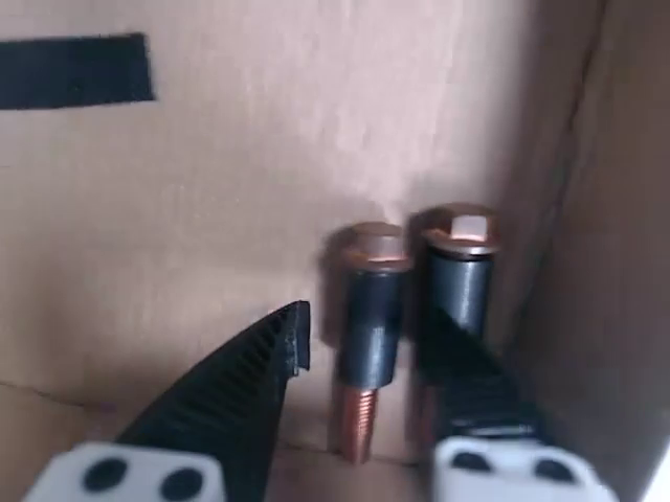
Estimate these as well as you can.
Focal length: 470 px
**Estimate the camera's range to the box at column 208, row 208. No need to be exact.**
13 cm

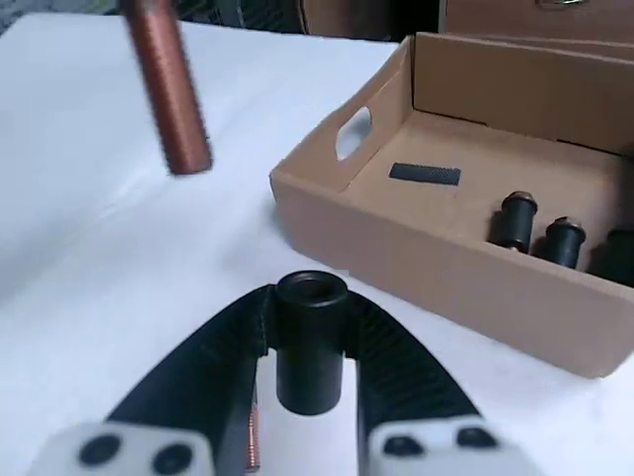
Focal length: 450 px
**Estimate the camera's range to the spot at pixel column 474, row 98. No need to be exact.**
36 cm

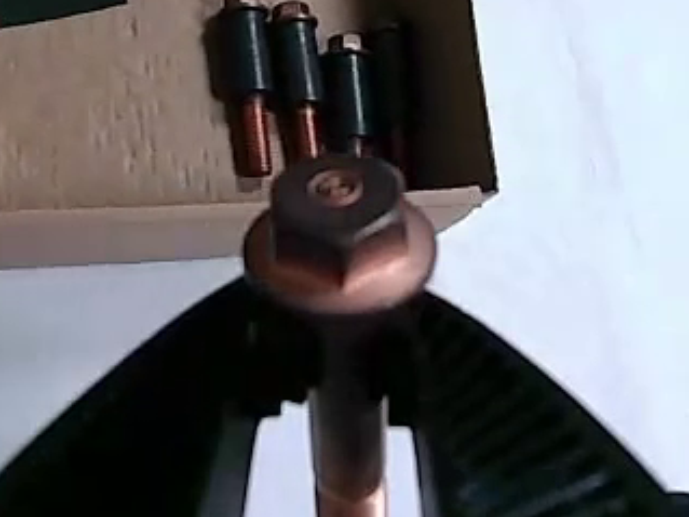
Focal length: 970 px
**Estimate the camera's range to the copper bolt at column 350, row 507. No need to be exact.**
15 cm

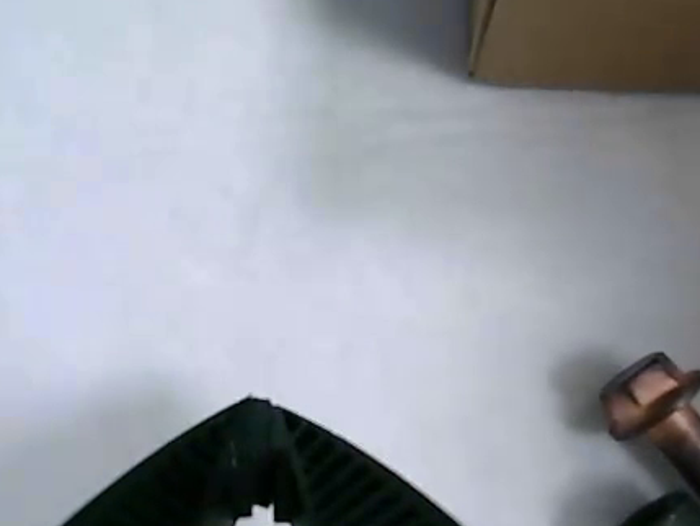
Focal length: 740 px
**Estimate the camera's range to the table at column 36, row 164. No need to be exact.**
18 cm

